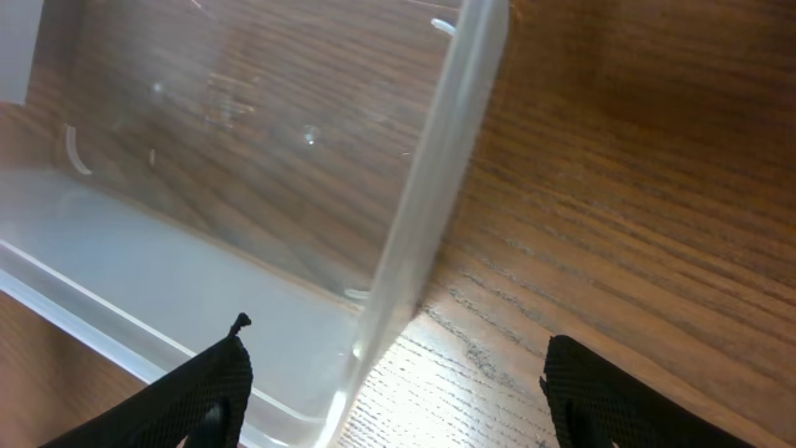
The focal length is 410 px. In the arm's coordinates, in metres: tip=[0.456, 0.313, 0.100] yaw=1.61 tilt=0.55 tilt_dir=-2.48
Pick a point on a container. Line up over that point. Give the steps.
Container: at (239, 132)
Spot straight below the gripper: (469, 296)
Gap right in the image: about -0.137 m
Gap up in the image: about 0.089 m
Image right, in the arm's axes = (cos(yaw), sin(yaw)) = (cos(1.61), sin(1.61)) = (-0.039, 0.999)
Image up, in the arm's axes = (-sin(yaw), cos(yaw)) = (-0.999, -0.039)
Move = gap right * image right + gap up * image up = -0.137 * (-0.039, 0.999) + 0.089 * (-0.999, -0.039) = (-0.084, -0.140) m
New position = tip + move = (0.456, 0.313) + (-0.084, -0.140) = (0.372, 0.173) m
Distance to move = sqrt((-0.084)^2 + (-0.140)^2) = 0.163 m
Already lined up (within 0.02 m)? 0.163 >= 0.02, so no
